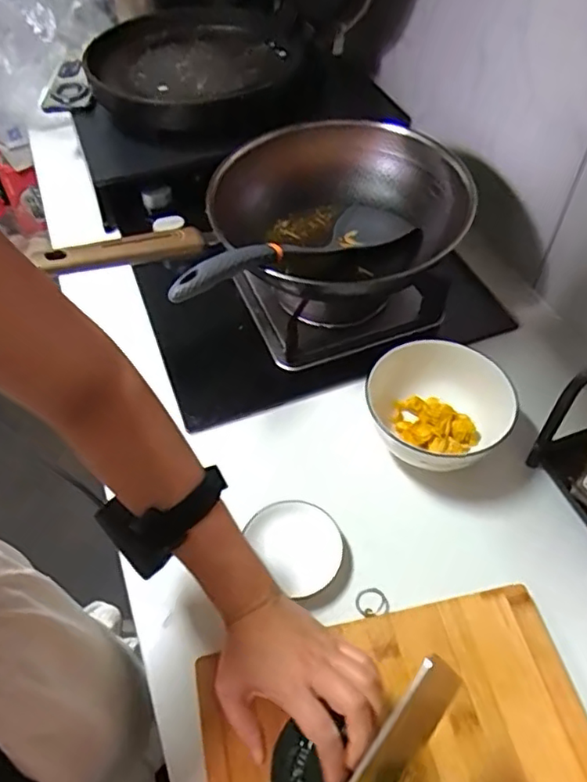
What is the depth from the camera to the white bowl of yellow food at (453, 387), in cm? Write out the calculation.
Edges: (367, 406), (519, 407)
Physical size across the view: about 16.6 cm
Apparent size = sqrt((519 - 367)^2 + (407 - 406)^2) = 152 px
Focal length: about 590 px
Depth = focal length * physical size / apparent size = 590 * 16.6 / 152 = 64.4 cm
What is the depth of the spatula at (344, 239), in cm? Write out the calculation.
Edges: (167, 292), (412, 225)
Physical size across the view: about 29.1 cm
Apparent size = sqrt((412 - 167)^2 + (292 - 225)^2) = 254 px
Depth = focal length * physical size / apparent size = 590 * 29.1 / 254 = 67.6 cm
